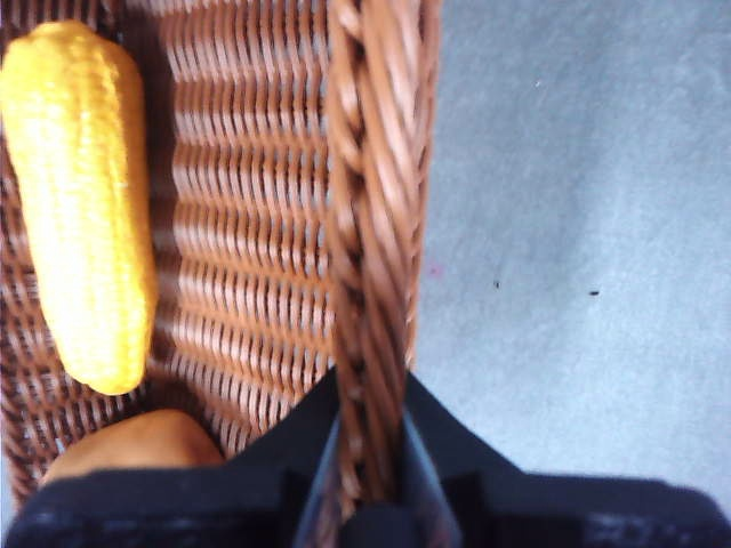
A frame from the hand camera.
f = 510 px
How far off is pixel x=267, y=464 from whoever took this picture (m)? Approximately 0.080 meters.
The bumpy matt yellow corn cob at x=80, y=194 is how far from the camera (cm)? About 18.4 centimeters from the camera.
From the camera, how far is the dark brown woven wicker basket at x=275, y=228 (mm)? I'd estimate 180 millimeters.
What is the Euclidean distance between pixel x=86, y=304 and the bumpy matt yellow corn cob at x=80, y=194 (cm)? ~4.1 centimeters
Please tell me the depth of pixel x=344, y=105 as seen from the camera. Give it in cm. Looks like 9.2 centimeters.
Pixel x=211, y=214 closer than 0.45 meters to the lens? Yes.
